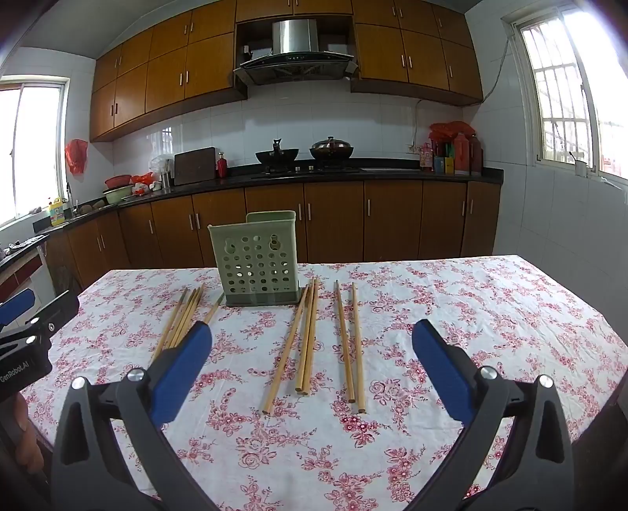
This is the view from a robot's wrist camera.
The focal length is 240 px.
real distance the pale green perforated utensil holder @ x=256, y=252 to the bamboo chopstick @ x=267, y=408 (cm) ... 21.4
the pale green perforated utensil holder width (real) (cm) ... 12.2
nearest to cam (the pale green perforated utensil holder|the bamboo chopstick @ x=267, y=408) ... bamboo chopstick
